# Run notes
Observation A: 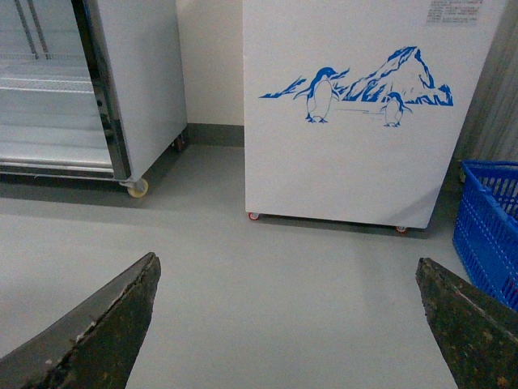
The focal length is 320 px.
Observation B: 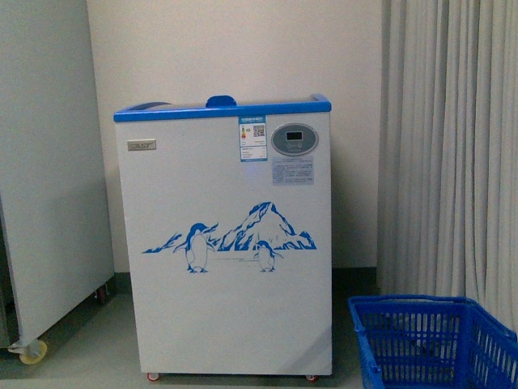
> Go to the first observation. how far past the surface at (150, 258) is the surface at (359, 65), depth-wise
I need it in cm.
It's 59.5cm deeper.
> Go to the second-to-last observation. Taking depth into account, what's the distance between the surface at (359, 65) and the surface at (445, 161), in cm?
About 31.2cm, straight-line.
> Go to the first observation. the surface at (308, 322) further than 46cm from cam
yes
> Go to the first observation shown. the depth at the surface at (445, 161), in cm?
Roughly 76.7cm.
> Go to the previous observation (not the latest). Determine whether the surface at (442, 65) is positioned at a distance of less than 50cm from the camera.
no
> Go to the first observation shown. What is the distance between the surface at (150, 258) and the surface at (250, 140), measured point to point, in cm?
They're about 74.3cm apart.
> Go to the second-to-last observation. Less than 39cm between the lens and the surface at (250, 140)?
no
